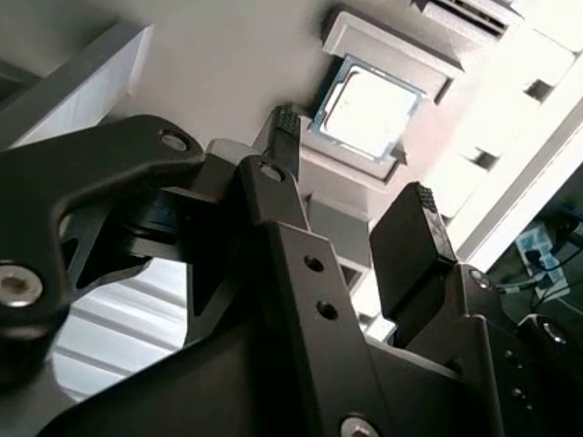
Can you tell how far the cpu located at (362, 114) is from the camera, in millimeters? 236 mm.
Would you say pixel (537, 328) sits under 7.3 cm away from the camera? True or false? False.
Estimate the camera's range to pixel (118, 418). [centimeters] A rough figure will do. 6 cm.
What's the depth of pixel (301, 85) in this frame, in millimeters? 244 mm.
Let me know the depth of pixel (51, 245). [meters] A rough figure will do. 0.08 m.
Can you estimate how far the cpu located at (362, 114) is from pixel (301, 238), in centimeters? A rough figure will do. 15 cm.
